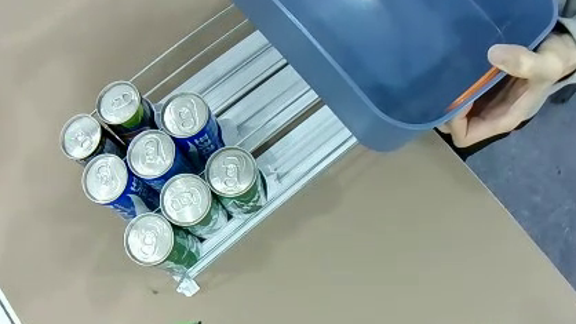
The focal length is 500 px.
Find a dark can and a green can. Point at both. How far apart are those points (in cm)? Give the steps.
Dark can: at (188, 120), depth ≈ 49.0 cm
Green can: at (234, 175), depth ≈ 47.9 cm
Difference across the image ≈ 7.7 cm
Depth difference = 49.0 - 47.9 = 1.1 cm
Total distance = √(difference across the image² + depth difference²) = √(7.7² + 1.1²) = 7.8 cm
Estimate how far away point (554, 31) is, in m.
0.401
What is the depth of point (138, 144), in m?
0.481
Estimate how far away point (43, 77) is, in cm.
64.0
